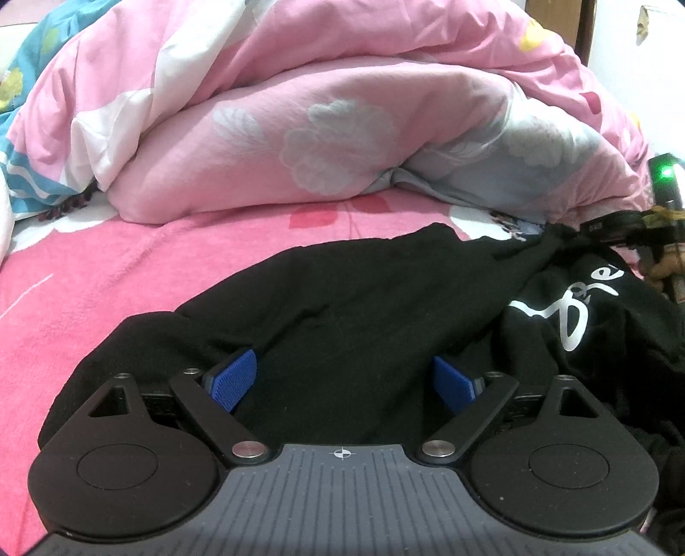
Q1. How much distance separates the camera from the pink bed sheet at 86,278? A rough figure will do.
A1. That's 0.17 m.

Q2. Looking at this photo, is the big pink floral duvet at 343,128 or the black shirt at 364,300 farther from where the picture was taken?
A2. Farther: the big pink floral duvet

Q3. The spot at 517,180 — depth? A rough figure will do.
A3. Roughly 0.32 m.

Q4. Is the spot at 444,63 farther from the camera than the spot at 186,63, or is it the other way around?
A4. The farther one is the spot at 444,63.

Q5. Where along the depth axis is the spot at 431,348, counting from the camera? A rough figure will do.
A5. The spot at 431,348 sits about 0.14 m away.

